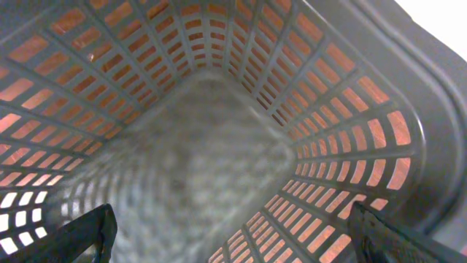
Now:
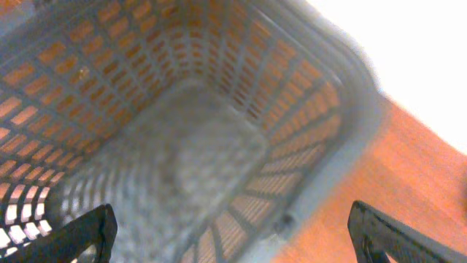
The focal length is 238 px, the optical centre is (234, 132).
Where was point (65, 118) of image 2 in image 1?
[58, 123]
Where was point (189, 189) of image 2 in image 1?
[200, 200]
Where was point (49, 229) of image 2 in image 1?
[46, 234]
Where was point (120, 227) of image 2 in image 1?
[122, 237]
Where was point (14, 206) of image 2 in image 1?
[5, 216]
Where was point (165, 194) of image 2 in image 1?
[173, 204]
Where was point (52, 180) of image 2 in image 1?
[48, 184]
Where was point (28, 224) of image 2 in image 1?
[21, 234]
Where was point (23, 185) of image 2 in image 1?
[16, 192]
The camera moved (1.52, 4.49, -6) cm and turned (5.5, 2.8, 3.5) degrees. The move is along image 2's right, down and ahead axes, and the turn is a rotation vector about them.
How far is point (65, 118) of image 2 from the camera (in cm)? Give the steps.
In image 1: (58, 123)
Lens distortion: small
With the camera's turn undone = (58, 123) rotated by (-5.5, -2.8, -3.5) degrees = (39, 158)
Shift in y = 158 - 118 = 40 px
Pixels from centre = 158 - 132 = 26 px
Depth = (focal length × move down - pixels from centre × move ahead) / shift = (238 × 4.49 - 26 × (-6)) / 40 = (1068.62 - (-156)) / 40 = 1224.62 / 40 = 30.6 cm
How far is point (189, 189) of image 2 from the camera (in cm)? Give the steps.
In image 1: (200, 200)
Lens distortion: small
With the camera's turn undone = (200, 200) rotated by (-5.5, -2.8, -3.5) degrees = (192, 229)
Shift in y = 229 - 189 = 40 px
Pixels from centre = 229 - 132 = 97 px
Depth = (focal length × move down - pixels from centre × move ahead) / shift = (238 × 4.49 - 97 × (-6)) / 40 = (1068.62 - (-582)) / 40 = 1650.62 / 40 = 41.3 cm
